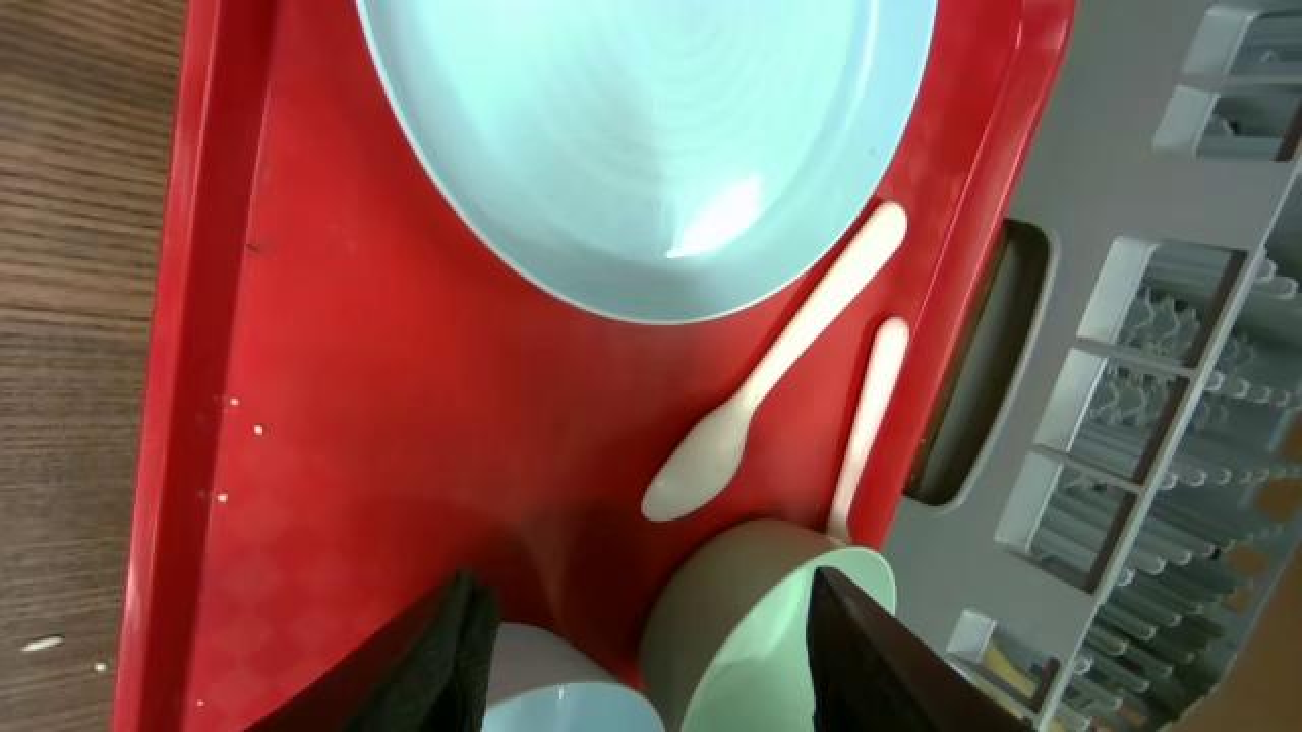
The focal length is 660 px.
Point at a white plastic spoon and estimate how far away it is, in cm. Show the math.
Location: (698, 470)
Edge pixels: (659, 520), (904, 213)
Apparent size = sqrt((904 - 659)^2 + (520 - 213)^2) = 393 px
Actual size: about 15.5 cm
Depth = focal length * actual size / apparent size = 660 * 15.5 / 393 = 26.0 cm
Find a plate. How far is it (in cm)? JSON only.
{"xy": [654, 139], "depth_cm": 19.8}
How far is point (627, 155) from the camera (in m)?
0.195
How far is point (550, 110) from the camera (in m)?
0.178
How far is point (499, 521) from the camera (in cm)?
21.3
